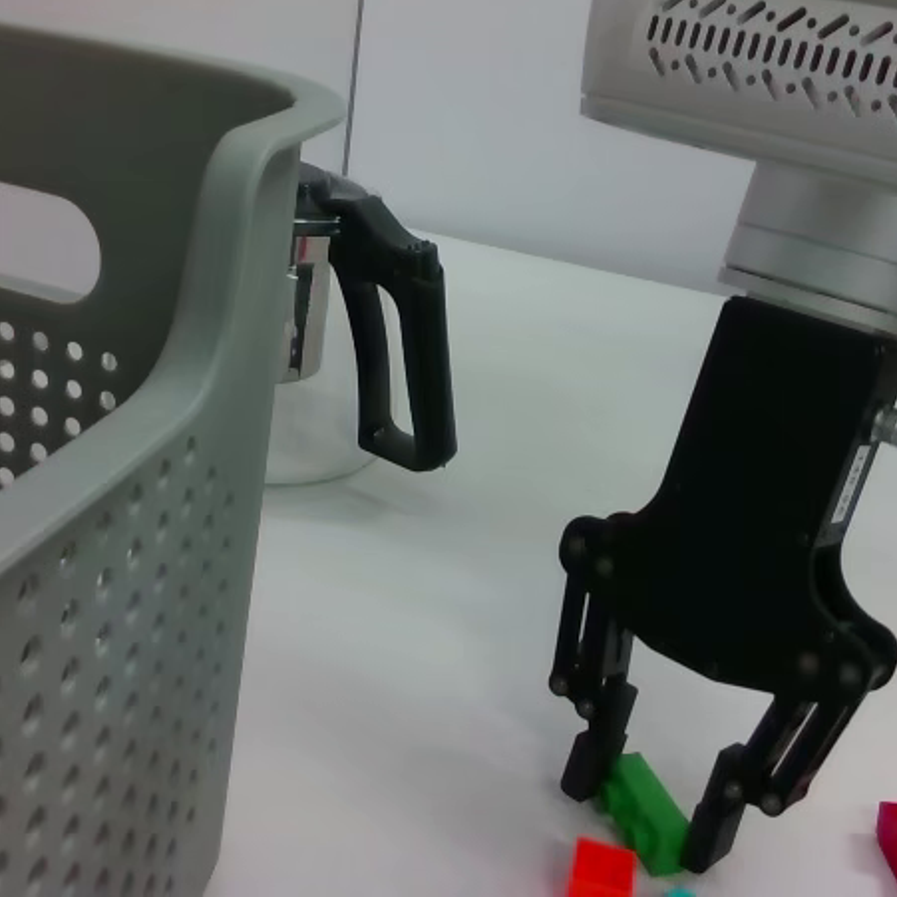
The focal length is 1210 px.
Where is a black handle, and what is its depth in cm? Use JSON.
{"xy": [374, 255], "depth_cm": 45.0}
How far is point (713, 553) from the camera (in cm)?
29.0
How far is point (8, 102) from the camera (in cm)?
28.5
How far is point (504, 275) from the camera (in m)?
0.80
